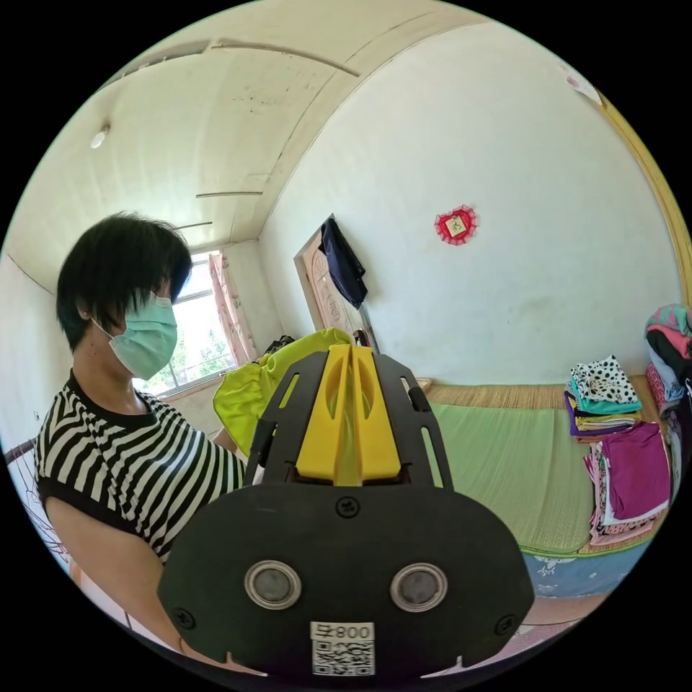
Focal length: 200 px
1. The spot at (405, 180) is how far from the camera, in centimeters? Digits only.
112.6
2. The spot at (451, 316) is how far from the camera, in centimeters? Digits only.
129.8
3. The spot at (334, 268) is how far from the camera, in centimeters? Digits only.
177.7
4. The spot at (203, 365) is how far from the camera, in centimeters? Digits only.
286.4
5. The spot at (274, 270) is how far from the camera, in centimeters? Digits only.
315.2
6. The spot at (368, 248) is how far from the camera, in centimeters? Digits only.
162.4
